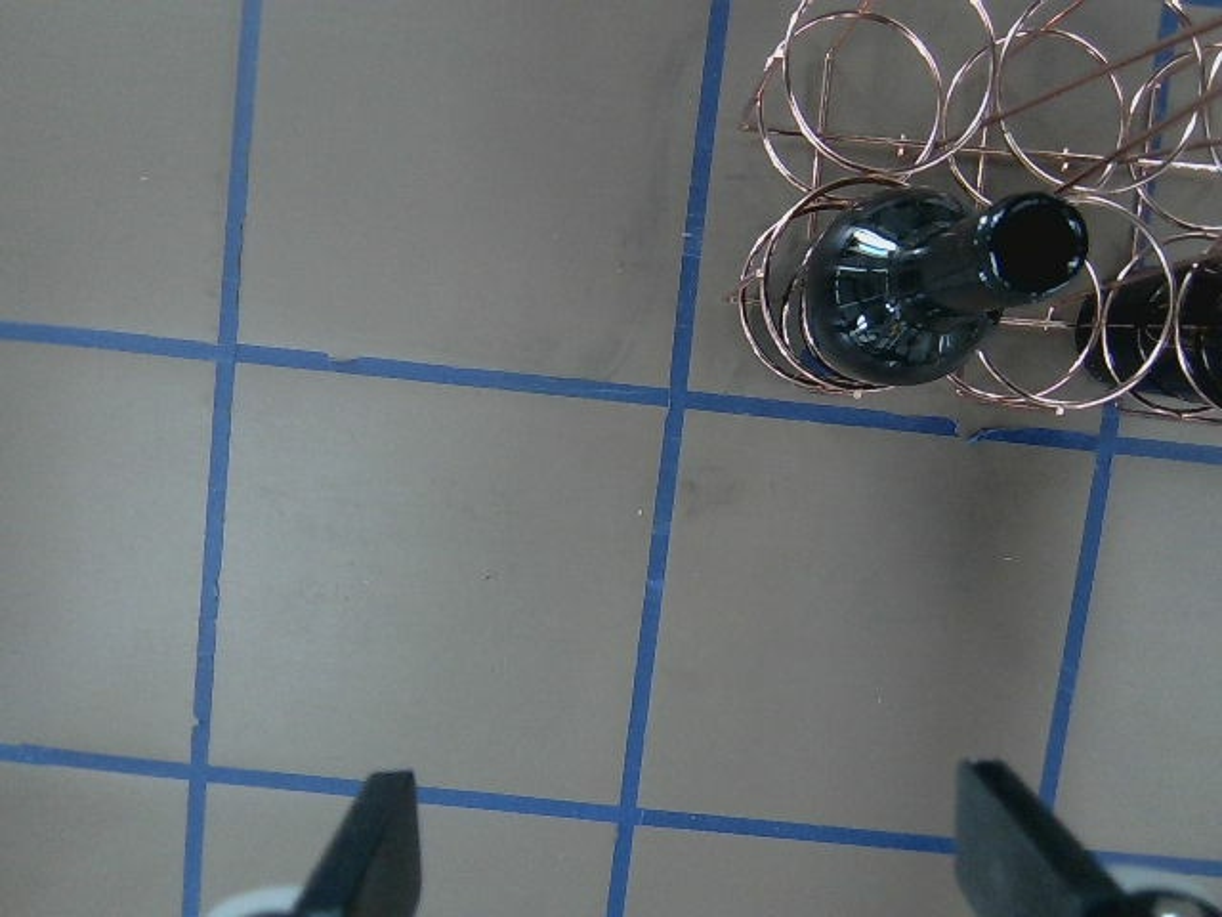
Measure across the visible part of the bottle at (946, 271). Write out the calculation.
True size ≈ 6.2 cm
Edge pixels: (946, 195), (946, 373)
Apparent size = 373 − 195 = 178 px
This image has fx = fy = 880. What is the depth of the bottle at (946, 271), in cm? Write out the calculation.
Depth = focal length × true size / apparent size = 880 × 6.2 / 178 = 30.7 cm
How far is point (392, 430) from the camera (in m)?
0.482
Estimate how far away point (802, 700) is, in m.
0.498
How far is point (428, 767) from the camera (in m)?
0.502
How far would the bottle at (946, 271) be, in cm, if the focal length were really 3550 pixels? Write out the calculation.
Depth = focal length × true size / apparent size = 3550 × 6.2 / 178 = 123.7 cm
